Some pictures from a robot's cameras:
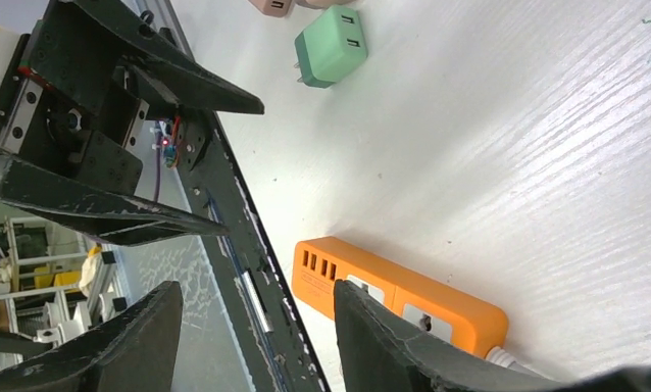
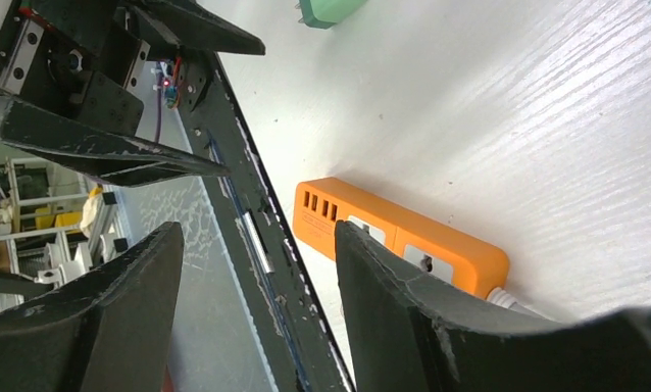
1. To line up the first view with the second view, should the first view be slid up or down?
up
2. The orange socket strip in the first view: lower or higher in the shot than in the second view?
lower
